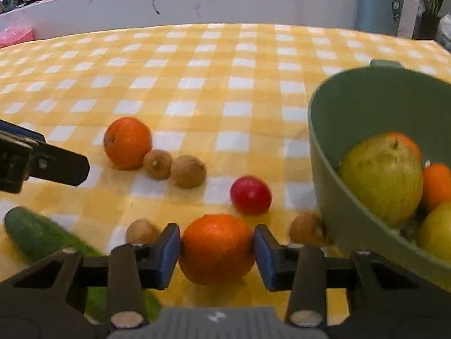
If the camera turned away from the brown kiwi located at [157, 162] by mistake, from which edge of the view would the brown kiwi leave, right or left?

Left.

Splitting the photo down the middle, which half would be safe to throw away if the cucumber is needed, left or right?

Right.

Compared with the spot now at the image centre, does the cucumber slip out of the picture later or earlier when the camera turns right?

Earlier.

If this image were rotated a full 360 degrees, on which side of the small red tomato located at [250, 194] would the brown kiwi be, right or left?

Left.

